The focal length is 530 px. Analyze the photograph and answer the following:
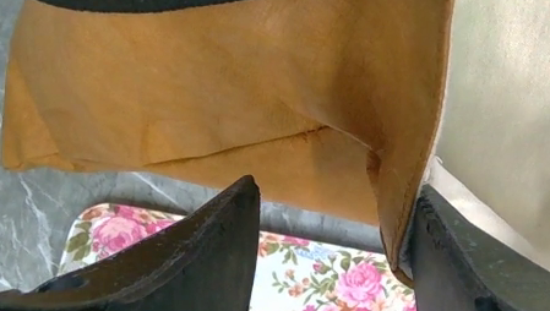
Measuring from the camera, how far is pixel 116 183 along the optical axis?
399mm

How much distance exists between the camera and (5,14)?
15.88 inches

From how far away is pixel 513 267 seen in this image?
0.082m

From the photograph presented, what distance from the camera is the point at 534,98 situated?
0.758ft

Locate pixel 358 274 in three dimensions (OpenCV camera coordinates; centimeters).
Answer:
(6.4, 9.0, 40.1)

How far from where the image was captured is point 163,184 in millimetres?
401

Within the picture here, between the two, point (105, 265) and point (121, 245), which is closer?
point (105, 265)

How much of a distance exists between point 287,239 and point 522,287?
32.7 centimetres

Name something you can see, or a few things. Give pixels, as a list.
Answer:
- tote (206, 87)

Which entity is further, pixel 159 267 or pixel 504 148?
pixel 504 148

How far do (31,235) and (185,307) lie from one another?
34.2cm

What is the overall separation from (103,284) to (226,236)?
0.034m

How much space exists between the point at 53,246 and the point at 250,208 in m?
0.299

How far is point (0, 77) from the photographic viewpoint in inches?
15.74

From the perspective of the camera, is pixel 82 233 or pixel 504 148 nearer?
pixel 504 148

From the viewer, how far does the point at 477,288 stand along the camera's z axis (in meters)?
0.072

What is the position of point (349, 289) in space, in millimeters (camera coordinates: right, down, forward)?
(57, 101, 400)

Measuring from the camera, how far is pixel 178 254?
0.094 meters
